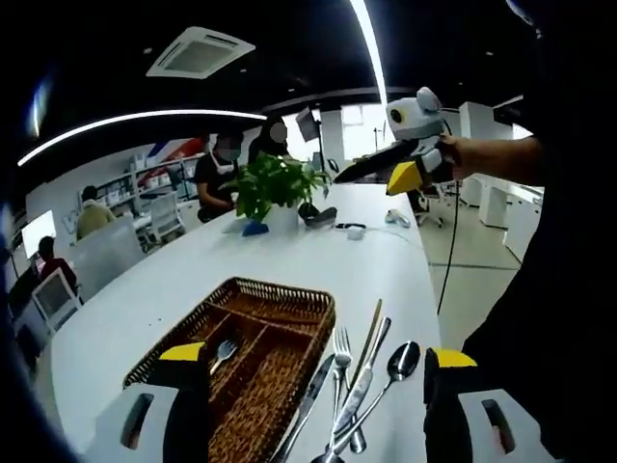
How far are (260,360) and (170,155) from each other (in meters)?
6.031

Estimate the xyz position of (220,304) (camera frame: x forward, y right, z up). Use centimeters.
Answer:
(40.2, -22.3, -11.6)

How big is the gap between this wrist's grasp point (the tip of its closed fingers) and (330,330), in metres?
0.223

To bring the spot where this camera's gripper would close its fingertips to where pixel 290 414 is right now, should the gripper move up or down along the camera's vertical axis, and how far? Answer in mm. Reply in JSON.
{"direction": "down", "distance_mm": 154}

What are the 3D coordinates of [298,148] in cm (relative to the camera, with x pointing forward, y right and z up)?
(535.7, -65.9, 300.8)

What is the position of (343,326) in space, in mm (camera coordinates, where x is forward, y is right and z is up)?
(347, 41, -134)

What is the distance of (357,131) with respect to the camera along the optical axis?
15.654ft

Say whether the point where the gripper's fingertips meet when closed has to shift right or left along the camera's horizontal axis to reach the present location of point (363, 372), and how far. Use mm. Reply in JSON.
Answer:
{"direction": "right", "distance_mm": 65}

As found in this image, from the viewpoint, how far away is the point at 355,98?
4.277 meters

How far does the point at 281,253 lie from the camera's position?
2.111ft

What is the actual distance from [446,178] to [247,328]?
0.418m

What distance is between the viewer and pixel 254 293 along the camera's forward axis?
432 mm

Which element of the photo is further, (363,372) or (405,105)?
(363,372)

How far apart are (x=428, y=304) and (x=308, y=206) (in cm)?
61.1

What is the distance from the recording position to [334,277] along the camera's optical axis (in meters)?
0.494

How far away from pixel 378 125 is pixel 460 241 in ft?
13.083

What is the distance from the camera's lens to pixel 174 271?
0.593m

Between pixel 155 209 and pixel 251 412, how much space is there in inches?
106.62

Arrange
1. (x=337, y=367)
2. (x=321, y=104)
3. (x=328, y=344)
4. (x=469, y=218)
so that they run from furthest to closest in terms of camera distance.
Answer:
(x=321, y=104) → (x=469, y=218) → (x=328, y=344) → (x=337, y=367)

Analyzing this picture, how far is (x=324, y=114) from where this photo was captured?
4832 millimetres

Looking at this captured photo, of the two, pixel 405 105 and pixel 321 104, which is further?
pixel 321 104

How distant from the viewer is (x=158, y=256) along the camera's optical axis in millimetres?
752

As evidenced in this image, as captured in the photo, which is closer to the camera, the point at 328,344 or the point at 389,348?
the point at 389,348

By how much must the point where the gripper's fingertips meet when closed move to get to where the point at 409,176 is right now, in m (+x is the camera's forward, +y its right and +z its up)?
(0.061, 0.093, 0.128)

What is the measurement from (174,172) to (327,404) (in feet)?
13.311

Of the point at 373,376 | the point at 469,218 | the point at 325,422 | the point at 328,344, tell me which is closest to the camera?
the point at 325,422

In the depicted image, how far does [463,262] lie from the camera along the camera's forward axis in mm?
1698
